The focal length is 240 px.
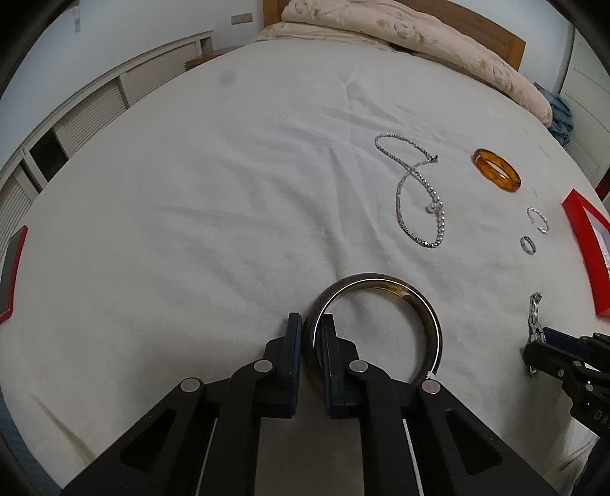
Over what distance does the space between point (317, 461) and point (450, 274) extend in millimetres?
138

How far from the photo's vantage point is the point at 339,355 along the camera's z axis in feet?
0.284

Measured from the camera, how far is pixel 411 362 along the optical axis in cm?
11.0

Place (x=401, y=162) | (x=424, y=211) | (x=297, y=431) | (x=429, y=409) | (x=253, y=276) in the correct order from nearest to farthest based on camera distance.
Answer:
(x=429, y=409) → (x=297, y=431) → (x=253, y=276) → (x=424, y=211) → (x=401, y=162)

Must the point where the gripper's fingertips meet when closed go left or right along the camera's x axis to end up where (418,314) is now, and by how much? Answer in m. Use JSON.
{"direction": "right", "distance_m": 0.063}

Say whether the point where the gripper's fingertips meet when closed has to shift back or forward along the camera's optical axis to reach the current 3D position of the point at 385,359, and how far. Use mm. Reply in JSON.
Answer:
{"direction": "back", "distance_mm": 19}

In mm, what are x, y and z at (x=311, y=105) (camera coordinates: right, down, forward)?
(2, -205, 263)

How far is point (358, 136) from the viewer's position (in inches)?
8.67

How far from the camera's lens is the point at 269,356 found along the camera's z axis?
0.287 feet

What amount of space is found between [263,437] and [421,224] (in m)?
0.170

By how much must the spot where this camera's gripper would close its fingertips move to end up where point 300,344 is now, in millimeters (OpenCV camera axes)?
(-4, 2, -34)

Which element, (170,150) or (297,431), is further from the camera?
(170,150)

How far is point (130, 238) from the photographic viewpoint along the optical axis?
5.91 inches

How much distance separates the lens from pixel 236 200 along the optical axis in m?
0.168

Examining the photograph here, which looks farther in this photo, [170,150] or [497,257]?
[170,150]

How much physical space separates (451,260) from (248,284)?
136 mm

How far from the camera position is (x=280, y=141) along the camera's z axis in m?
0.211

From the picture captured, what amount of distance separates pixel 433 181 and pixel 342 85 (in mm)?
273

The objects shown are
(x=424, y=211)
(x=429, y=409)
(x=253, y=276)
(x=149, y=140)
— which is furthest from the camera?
(x=149, y=140)

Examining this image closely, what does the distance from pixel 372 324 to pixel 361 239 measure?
0.057m

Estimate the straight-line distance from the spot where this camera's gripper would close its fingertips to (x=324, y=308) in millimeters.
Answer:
17

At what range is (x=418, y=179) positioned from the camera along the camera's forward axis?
0.187 m

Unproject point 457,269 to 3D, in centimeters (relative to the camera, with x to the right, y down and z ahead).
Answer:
(10.2, 0.7, 14.0)

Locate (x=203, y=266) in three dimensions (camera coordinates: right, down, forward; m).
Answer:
(-0.067, 0.004, 0.138)

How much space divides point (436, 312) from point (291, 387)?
99 mm

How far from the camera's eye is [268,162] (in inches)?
7.54

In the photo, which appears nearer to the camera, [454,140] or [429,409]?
[429,409]
